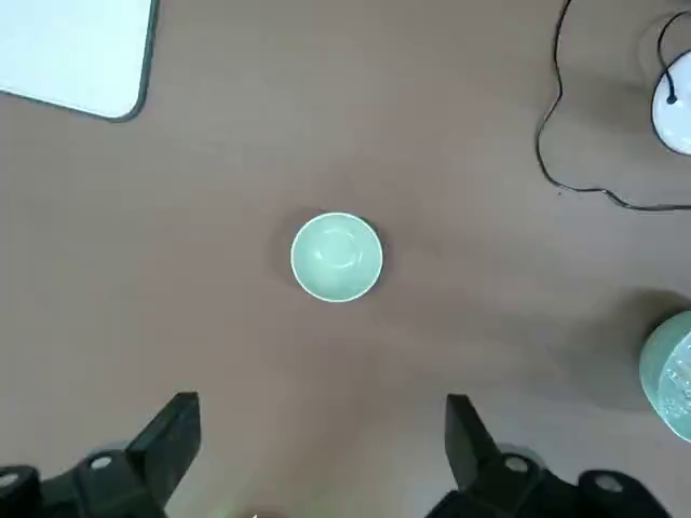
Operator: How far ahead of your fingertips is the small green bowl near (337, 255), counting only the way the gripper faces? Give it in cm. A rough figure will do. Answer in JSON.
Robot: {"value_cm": 45}
